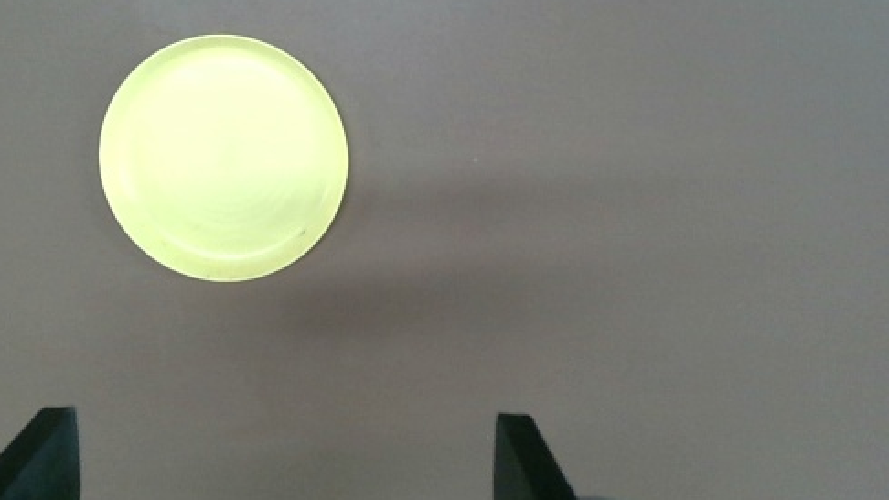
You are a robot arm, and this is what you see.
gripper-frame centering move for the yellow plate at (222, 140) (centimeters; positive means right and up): [-7.4, 3.8]
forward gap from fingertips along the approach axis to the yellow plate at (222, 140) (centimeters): 38.1
